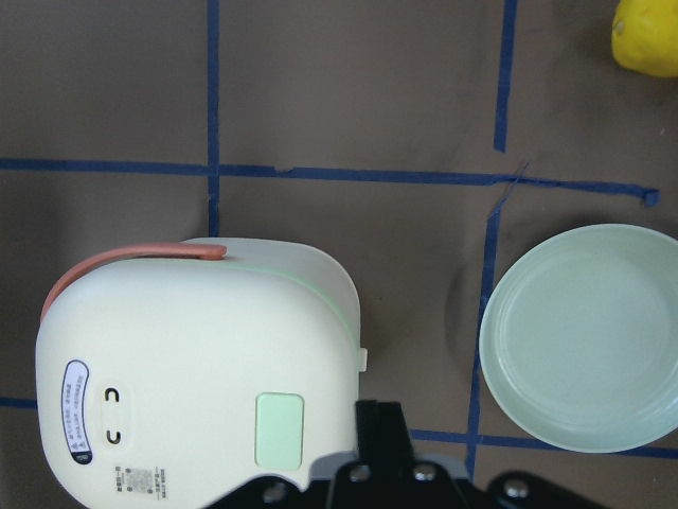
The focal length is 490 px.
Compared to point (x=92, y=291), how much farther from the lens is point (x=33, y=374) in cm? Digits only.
22.0
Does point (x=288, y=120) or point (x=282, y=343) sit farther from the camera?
point (x=288, y=120)
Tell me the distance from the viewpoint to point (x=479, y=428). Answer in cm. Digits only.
45.5
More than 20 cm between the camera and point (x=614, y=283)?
Yes.
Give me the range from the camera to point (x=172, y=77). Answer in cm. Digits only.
42.4
